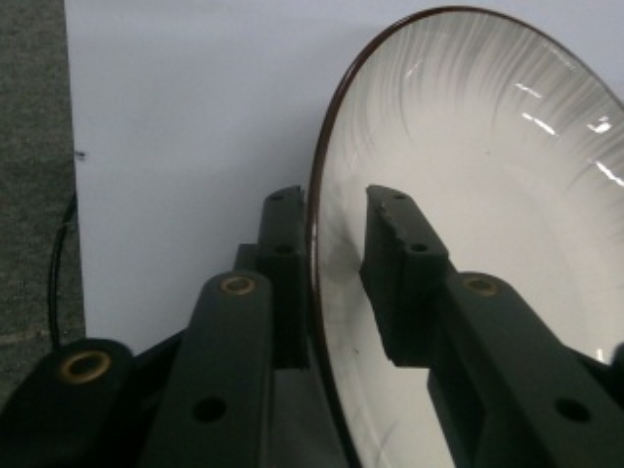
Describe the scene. A dark gripper has its two jaws on either side of the edge of a shiny, pale dish with streaks around its inside. The dish is over a plain white surface. A grey, textured area and a black cable are visible at the left.
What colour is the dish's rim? Dark brown
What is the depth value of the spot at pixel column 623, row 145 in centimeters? 17.0
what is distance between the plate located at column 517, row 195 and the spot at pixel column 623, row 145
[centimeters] 4.8
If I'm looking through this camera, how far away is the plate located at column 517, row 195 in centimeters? 16.7
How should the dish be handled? Grip it gently but securely by the rim and keep it steady, as it looks breakable.
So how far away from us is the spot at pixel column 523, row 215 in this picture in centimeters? 16.6
